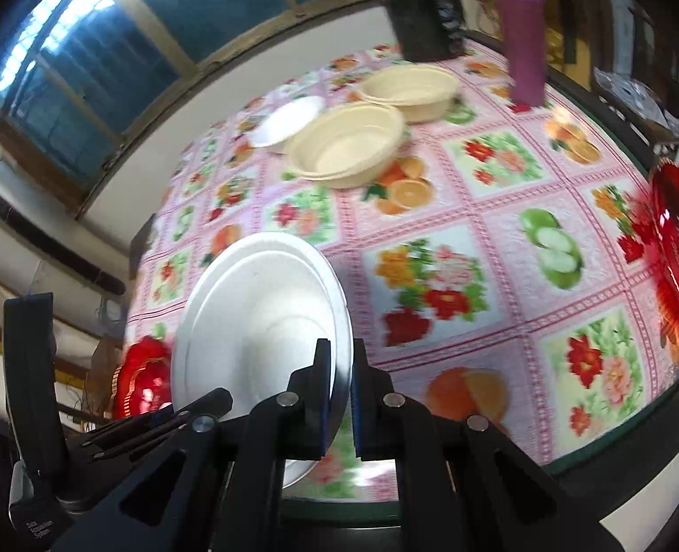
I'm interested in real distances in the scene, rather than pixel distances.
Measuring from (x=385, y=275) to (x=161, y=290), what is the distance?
1.185ft

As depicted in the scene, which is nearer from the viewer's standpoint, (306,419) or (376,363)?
(306,419)

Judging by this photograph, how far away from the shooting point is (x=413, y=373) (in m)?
0.19

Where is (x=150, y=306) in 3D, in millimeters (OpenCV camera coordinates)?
(-312, 48, 367)

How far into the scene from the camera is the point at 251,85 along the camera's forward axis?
3.371 feet

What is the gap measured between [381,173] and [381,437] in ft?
0.92

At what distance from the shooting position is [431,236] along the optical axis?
236 millimetres

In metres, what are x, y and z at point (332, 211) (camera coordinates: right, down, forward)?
(-0.008, -0.072, 0.296)

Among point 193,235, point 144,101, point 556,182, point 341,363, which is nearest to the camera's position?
point 341,363

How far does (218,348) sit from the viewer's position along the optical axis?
18.5 centimetres

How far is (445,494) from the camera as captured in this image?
0.136 ft

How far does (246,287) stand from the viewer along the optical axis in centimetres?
18.0

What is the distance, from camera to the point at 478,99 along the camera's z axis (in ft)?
0.98

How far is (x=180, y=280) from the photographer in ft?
1.19

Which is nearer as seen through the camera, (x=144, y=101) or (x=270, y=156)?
(x=270, y=156)

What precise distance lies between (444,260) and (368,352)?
0.328ft

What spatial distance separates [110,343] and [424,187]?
4.951ft

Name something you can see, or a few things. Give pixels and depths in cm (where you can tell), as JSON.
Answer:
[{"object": "plate", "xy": [261, 315], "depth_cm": 18.5}, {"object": "black pot", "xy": [422, 23]}, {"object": "purple cylinder", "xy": [525, 46]}]
